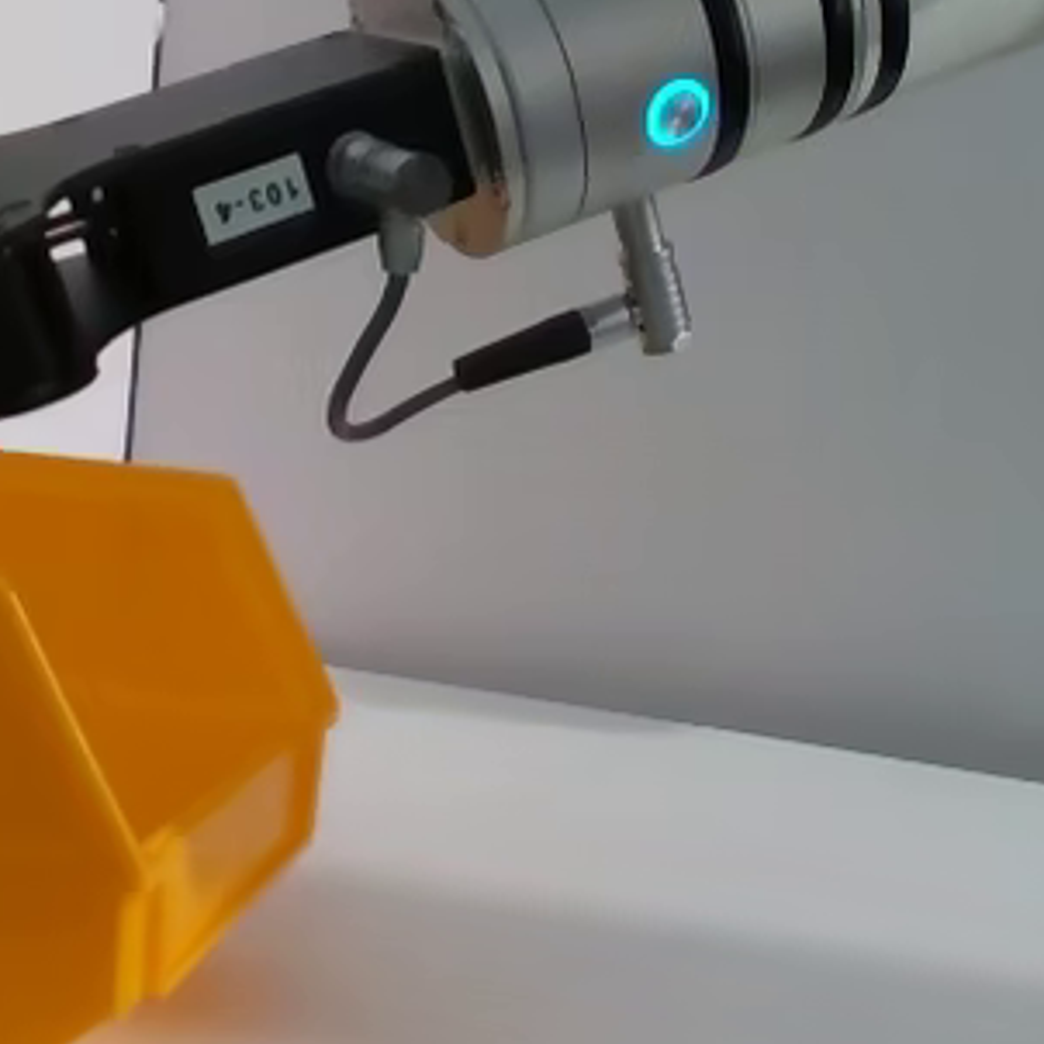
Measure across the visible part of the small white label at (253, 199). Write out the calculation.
Real size ≈ 1.9 cm
Endpoints: (201, 218), (306, 181)
Size in pixels = √((306 - 201)² + (218 - 181)²) = 111 px
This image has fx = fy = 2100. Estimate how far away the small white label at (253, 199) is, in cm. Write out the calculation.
Distance = focal length · real size / size in pixels = 2100 · 1.9 / 111 = 35.9 cm
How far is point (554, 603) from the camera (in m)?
0.86
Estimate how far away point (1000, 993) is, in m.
0.58
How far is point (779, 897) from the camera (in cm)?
64.2
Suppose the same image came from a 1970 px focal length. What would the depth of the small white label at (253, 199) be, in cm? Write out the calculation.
Distance = focal length · real size / size in pixels = 1970 · 1.9 / 111 = 33.7 cm
